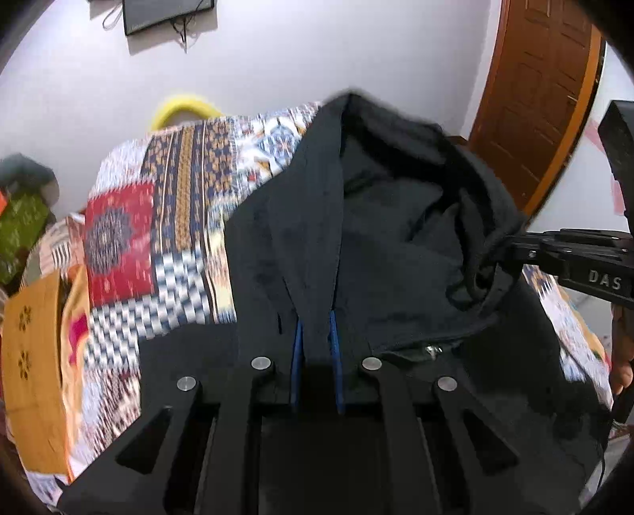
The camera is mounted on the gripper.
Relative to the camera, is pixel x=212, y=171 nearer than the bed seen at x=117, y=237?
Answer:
No
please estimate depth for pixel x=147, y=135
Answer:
36.8 cm
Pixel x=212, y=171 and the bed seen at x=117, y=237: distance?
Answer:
18.8 cm
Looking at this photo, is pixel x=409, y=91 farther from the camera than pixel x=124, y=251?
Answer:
Yes
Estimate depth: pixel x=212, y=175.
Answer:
35.8 cm
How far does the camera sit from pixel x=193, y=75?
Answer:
73.6 cm
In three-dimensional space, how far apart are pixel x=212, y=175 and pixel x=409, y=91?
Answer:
146.4 cm
